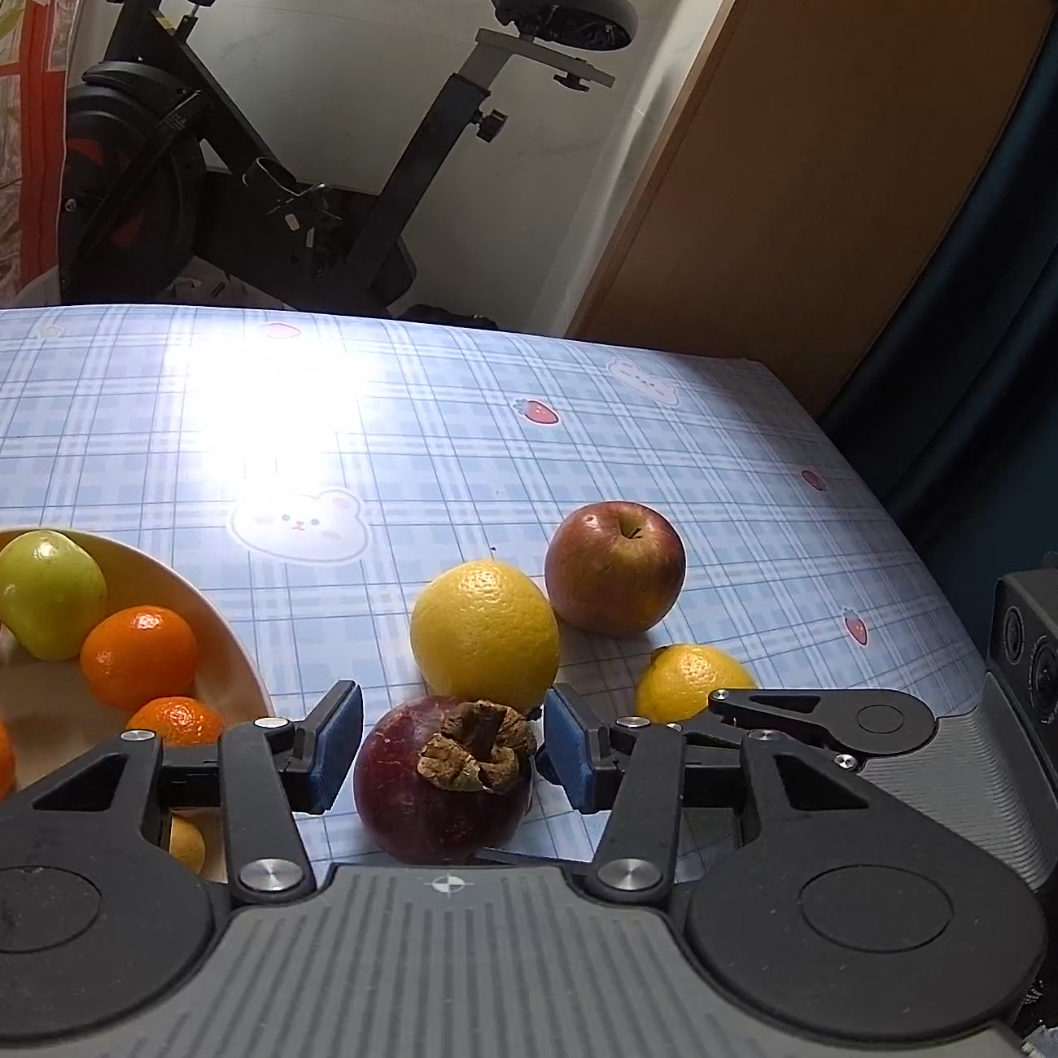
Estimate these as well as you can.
> Does the green fruit at (48, 589) fall inside the right half of the frame?
no
> In a camera frame with z pointing forward, is the z-offset from the red apple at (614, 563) to the green fruit at (48, 589) negative or positive?
negative
> Should a person facing the camera turn left to look at the green fruit at (48, 589)?
no
> To slide the yellow fruit bowl at (44, 703) to the horizontal centre of the photo, which way should it move, right or left?
right
